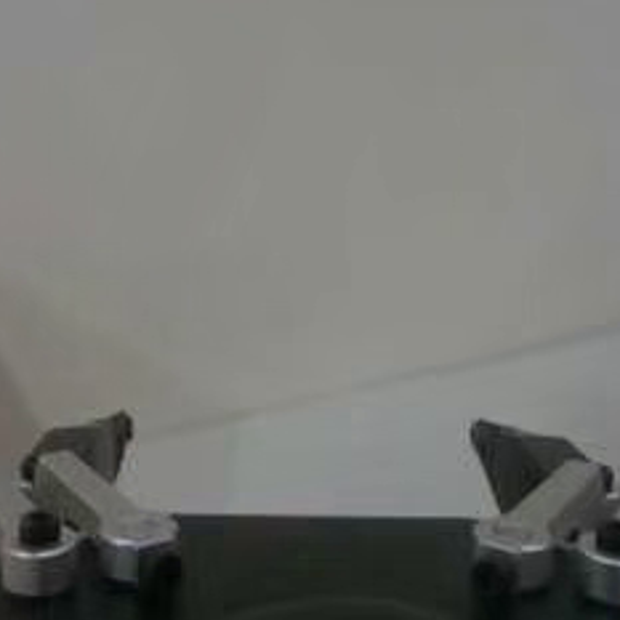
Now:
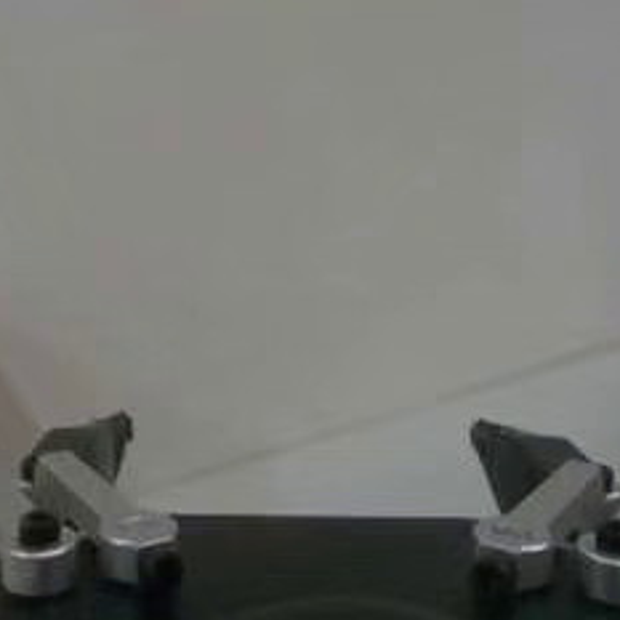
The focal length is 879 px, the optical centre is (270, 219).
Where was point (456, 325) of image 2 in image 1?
[424, 306]
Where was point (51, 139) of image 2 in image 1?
[43, 98]
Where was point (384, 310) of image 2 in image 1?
[356, 286]
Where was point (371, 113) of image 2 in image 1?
[356, 94]
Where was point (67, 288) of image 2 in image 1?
[49, 244]
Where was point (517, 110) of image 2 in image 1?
[499, 102]
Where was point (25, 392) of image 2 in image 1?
[1, 343]
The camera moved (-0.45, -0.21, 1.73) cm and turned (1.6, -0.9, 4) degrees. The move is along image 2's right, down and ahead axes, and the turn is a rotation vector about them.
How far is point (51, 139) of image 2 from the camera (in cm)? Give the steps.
Same point in image 1: (43, 98)
Lens distortion: small
With the camera's turn undone = (43, 98) rotated by (-1.6, 0.9, -4) degrees = (51, 139)
Parallax in x = 51 - 51 = 0 px, too small to triangulate
Depth by eye ≈ 64.1 cm
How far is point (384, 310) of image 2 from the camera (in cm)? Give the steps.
Same point in image 1: (356, 286)
Lens distortion: small
With the camera's turn undone = (356, 286) rotated by (-1.6, 0.9, -4) degrees = (376, 304)
Parallax in x = 376 - 384 = -8 px, too small to triangulate
Depth by eye ≈ 66.6 cm
